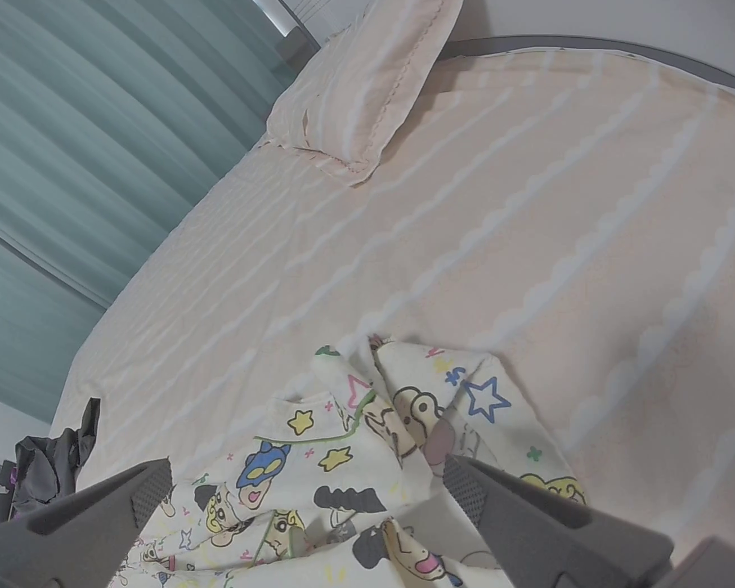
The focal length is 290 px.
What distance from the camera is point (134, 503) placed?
4.9 centimetres

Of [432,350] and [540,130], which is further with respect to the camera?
[540,130]

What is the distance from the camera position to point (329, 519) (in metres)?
0.157

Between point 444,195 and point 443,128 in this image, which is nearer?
point 444,195

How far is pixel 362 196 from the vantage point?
37.6 cm

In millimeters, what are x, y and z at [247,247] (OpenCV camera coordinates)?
(-204, -83, 474)

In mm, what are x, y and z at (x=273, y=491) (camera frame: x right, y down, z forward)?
(-57, 130, 159)

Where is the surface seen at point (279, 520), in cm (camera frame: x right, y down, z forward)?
(-5.7, 16.4, 16.8)

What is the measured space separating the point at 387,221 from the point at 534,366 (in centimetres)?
20.9

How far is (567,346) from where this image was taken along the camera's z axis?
166mm

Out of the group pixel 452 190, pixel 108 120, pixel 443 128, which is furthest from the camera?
pixel 108 120

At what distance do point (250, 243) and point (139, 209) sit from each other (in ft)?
3.973

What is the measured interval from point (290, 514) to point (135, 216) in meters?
1.605

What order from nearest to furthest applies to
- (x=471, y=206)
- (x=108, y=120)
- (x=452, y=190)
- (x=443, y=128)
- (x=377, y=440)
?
(x=377, y=440), (x=471, y=206), (x=452, y=190), (x=443, y=128), (x=108, y=120)

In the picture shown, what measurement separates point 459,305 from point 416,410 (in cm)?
9.6

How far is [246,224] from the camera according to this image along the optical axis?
545 millimetres

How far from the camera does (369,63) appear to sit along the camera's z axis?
1.275ft

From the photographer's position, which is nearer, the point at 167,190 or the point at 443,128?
the point at 443,128

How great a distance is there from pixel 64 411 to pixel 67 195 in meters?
1.058

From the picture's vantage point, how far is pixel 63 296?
1.108m

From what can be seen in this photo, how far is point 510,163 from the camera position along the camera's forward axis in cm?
27.7

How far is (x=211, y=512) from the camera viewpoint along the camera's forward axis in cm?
17.2

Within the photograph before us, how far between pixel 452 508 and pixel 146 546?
33.2 centimetres
